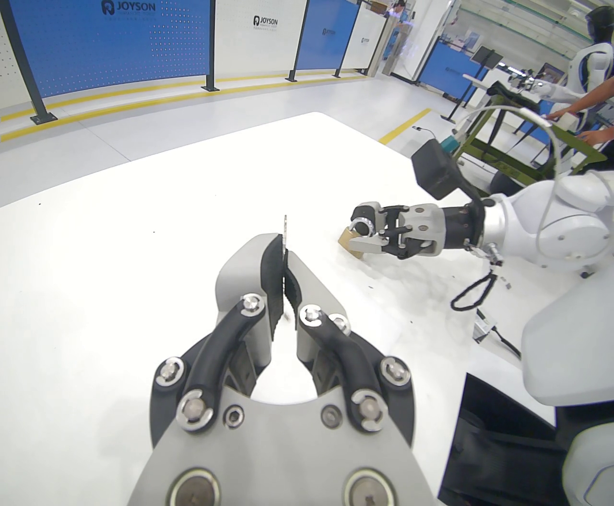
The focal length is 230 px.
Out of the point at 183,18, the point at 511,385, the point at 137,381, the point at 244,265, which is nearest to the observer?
the point at 244,265

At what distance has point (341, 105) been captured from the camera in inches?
119.55

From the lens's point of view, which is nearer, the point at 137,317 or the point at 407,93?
the point at 137,317

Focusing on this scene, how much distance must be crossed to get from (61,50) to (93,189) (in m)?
1.939

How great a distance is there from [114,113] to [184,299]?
82.00 inches

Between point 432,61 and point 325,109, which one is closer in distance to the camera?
point 325,109

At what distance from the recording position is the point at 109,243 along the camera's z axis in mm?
278

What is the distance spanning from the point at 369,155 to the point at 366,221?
38.6 centimetres

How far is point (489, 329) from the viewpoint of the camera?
3.447ft

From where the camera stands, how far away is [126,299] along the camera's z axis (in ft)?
0.793

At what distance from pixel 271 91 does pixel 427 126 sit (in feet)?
7.748

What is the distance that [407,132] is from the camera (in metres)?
2.915

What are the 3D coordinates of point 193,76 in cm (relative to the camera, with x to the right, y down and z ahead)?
(-96.3, -175.4, 214.9)

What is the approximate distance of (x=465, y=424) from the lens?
0.554 m

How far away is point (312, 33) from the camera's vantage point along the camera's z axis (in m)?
3.092

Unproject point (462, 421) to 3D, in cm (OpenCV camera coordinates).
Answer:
(44.9, 43.6, 56.3)

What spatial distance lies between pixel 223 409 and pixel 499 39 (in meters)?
7.191

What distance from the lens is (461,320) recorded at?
331 millimetres

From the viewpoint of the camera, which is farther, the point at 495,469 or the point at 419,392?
the point at 495,469

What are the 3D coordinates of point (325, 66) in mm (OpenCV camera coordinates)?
(577, -3212, 3764)

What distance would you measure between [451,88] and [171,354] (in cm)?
682.3

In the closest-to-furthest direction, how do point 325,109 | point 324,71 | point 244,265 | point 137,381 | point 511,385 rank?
point 244,265 → point 137,381 → point 511,385 → point 325,109 → point 324,71

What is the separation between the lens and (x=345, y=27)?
11.338ft
